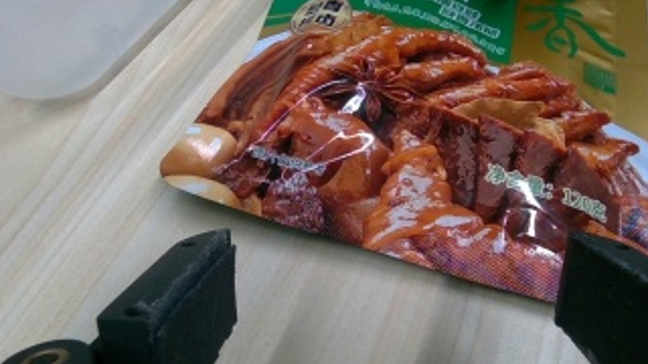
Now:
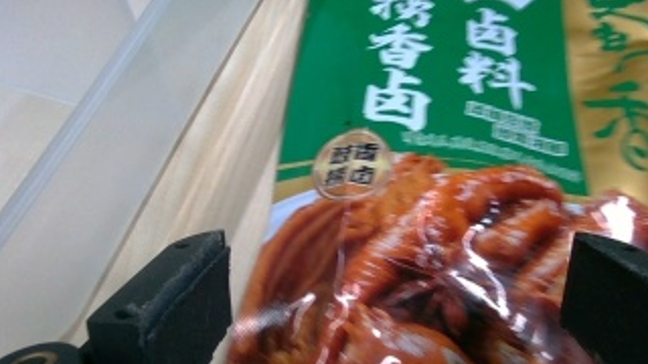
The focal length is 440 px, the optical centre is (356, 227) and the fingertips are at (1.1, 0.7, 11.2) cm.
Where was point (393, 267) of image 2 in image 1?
[334, 74]
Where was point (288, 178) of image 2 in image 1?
[272, 25]
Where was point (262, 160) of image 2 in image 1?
[255, 14]
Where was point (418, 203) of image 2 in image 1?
[364, 41]
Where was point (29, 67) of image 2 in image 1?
out of view
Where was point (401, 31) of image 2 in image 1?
out of view
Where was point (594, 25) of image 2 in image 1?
out of view
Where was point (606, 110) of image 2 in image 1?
[541, 13]
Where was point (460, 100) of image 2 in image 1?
out of view
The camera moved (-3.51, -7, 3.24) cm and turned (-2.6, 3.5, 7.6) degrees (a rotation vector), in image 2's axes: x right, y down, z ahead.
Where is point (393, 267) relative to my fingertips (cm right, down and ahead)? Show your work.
Same point in image 1: (334, 74)
Lens distortion: small
Corrected for the turn = (334, 74) rotated by (2.6, -3.5, -7.6) degrees = (284, 56)
Shift in y = 56 − 267 = -211 px
Pixels from centre = 56 − 227 = -171 px
Depth = (focal length × move down − pixels from centre × move ahead) / shift = (440 × (-7) − (-171) × 3.24) / (-211) = (-3080 − (-554.04)) / (-211) = -2525.96 / (-211) = 12.0 cm
Right of the camera = (x − centre x) × depth / focal length = (393 − 356) × 12.0 / 440 = 1.0 cm
Down from the camera = (y − centre y) × depth / focal length = (267 − 227) × 12.0 / 440 = 1.1 cm
Offset = (right, down, depth) − fingertips = (1.0, 1.1, 12.0) − (1.1, 0.7, 11.2) = (-0.1, 0.4, 0.8) cm
Is that point where the fingertips would close? maybe
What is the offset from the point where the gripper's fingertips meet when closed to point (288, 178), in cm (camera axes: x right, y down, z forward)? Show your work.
Same point in image 1: (272, 25)
Lens distortion: small
Corrected for the turn = (272, 25) rotated by (2.6, -3.5, -7.6) degrees = (213, 12)
Shift in y = 12 − 178 = -166 px
Pixels from centre = 12 − 227 = -215 px
Depth = (focal length × move down − pixels from centre × move ahead) / shift = (440 × (-7) − (-215) × 3.24) / (-166) = (-3080 − (-696.6)) / (-166) = -2383.4 / (-166) = 14.4 cm
Right of the camera = (x − centre x) × depth / focal length = (288 − 356) × 14.4 / 440 = -2.2 cm
Down from the camera = (y − centre y) × depth / focal length = (178 − 227) × 14.4 / 440 = -1.6 cm
Offset = (right, down, depth) − fingertips = (-2.2, -1.6, 14.4) − (1.1, 0.7, 11.2) = (-3.3, -2.3, 3.2) cm
Is that point where the fingertips would close? no
